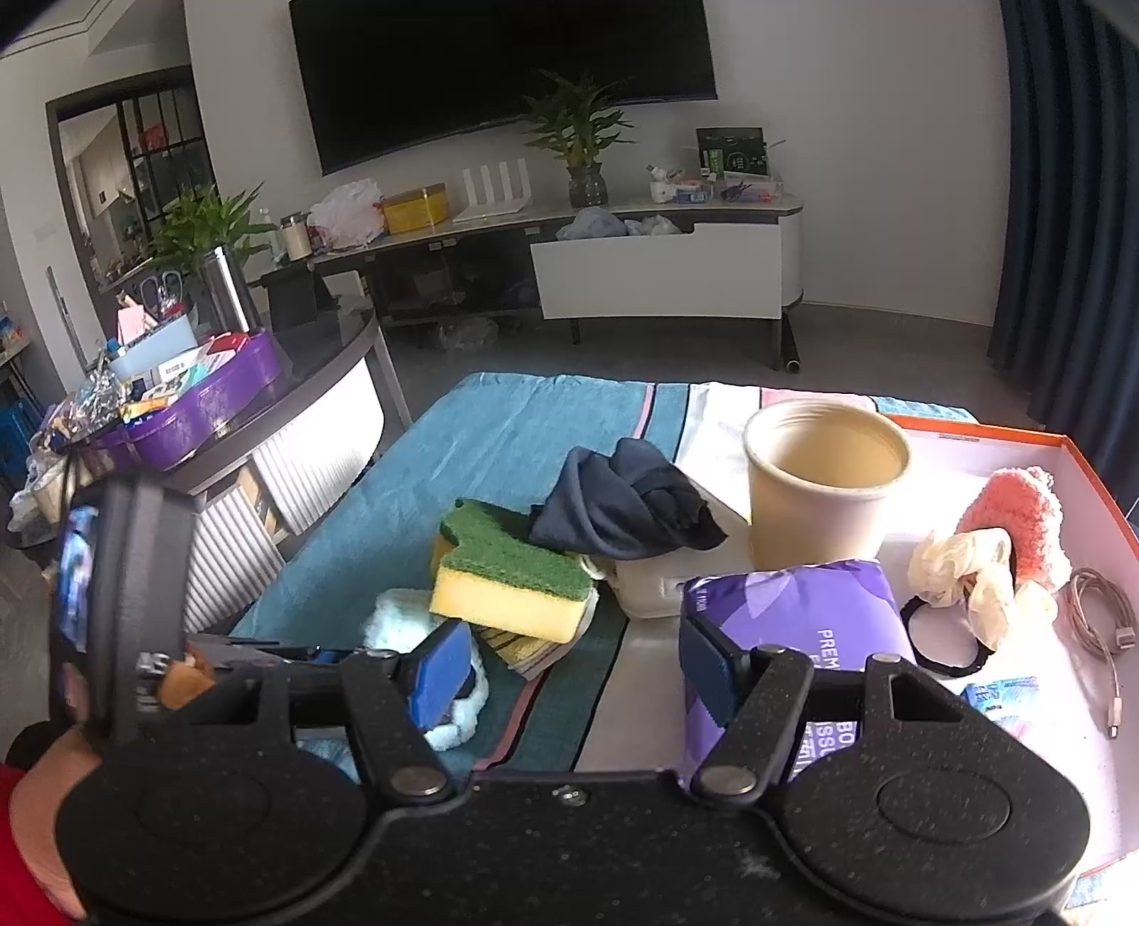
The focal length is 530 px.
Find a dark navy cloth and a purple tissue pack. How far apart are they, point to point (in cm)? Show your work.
Dark navy cloth: pixel (623, 506), depth ≈ 26.0 cm
Purple tissue pack: pixel (836, 612), depth ≈ 19.2 cm
Gap in the image plane ≈ 9.2 cm
Depth gap = 26.0 - 19.2 = 6.8 cm
Total distance = sqrt(gap in the image plane^2 + depth gap^2) = sqrt(9.2^2 + 6.8^2) = 11.4 cm
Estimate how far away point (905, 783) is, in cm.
4.9
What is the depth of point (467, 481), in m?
0.438
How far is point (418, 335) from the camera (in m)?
1.717
